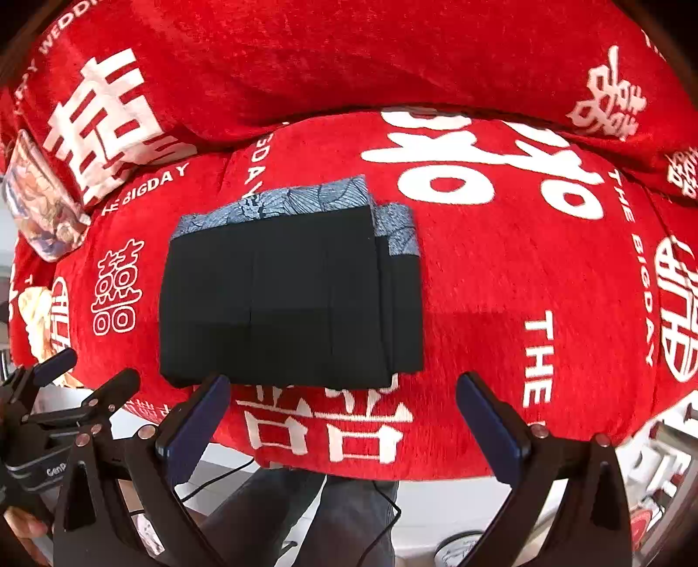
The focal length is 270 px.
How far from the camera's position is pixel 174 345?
10.16 inches

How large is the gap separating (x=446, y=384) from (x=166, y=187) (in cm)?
55.4

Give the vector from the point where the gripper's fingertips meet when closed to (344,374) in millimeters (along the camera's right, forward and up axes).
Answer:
(-1, 84, -27)

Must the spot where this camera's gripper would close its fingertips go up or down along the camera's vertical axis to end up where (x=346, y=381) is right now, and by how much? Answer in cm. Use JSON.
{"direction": "down", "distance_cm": 3.3}

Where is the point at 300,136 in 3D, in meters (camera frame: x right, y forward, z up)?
(-0.065, 0.349, 0.240)

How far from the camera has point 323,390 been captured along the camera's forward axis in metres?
0.28

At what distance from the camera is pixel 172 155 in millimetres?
393

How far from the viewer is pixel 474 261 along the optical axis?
27.0 centimetres

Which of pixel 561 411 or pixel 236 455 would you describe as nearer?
pixel 561 411

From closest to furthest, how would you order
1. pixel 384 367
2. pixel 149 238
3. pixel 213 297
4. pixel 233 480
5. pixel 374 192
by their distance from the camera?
pixel 384 367 → pixel 213 297 → pixel 374 192 → pixel 149 238 → pixel 233 480

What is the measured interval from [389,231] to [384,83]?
217mm

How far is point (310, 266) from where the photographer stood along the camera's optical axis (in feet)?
0.77

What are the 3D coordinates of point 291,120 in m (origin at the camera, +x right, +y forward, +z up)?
(-0.084, 0.360, 0.282)

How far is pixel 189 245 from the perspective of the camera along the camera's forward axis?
0.27 metres

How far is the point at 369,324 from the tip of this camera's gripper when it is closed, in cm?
9.1

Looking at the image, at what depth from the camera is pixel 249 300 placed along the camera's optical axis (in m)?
0.24

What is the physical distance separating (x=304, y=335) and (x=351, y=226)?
0.10m

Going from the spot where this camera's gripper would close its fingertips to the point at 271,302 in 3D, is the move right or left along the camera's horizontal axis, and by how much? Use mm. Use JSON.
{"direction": "left", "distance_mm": 66}

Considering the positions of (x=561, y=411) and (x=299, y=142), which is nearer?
(x=561, y=411)

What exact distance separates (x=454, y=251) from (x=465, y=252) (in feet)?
0.04

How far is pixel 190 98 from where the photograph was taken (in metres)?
0.27

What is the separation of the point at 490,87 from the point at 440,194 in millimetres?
182

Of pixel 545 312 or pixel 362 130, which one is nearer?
pixel 545 312

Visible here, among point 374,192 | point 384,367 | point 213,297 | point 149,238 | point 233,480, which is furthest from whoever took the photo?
point 233,480

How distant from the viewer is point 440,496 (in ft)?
2.30

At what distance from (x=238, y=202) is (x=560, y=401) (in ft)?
1.44

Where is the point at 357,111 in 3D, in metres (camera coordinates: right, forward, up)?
(0.020, 0.340, 0.282)
